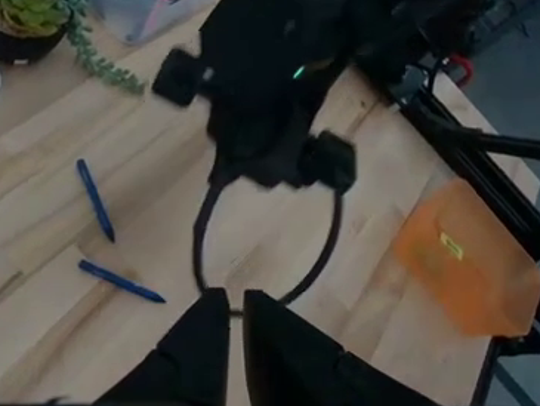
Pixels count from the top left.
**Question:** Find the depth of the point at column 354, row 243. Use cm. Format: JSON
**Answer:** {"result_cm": 63}

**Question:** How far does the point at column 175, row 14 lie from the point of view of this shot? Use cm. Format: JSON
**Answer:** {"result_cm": 57}

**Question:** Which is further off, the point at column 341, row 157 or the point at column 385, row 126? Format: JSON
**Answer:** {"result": "point at column 385, row 126"}

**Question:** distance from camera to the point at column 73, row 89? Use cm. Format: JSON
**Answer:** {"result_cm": 48}

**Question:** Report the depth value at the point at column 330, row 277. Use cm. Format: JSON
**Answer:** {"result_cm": 58}

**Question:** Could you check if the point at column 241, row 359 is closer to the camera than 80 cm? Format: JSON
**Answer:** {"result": true}

